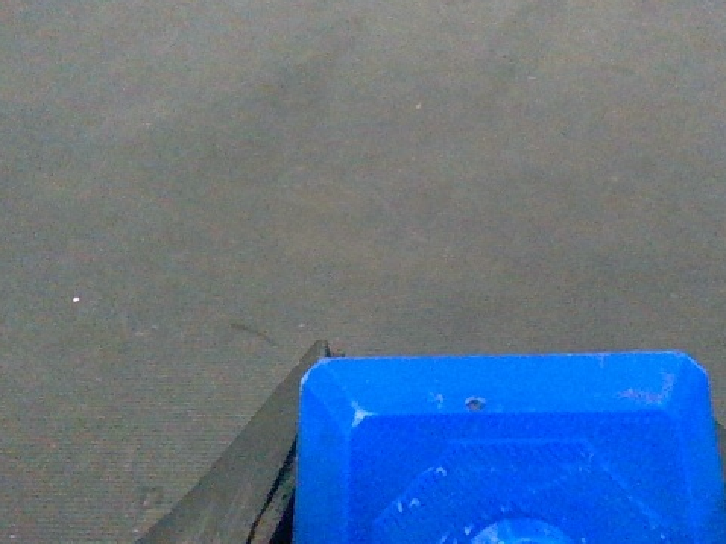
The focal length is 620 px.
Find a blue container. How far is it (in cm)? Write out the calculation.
Pixel: (553, 456)
Endpoints: (299, 457), (717, 457)
Span in pixels = 717 − 299 = 418 px
Actual span ≈ 4.6 cm
Depth = focal length × actual span ÷ span in pixels = 620 × 4.6 ÷ 418 = 6.8 cm
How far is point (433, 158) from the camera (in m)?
0.468
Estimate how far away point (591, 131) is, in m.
0.468
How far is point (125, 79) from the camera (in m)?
0.638
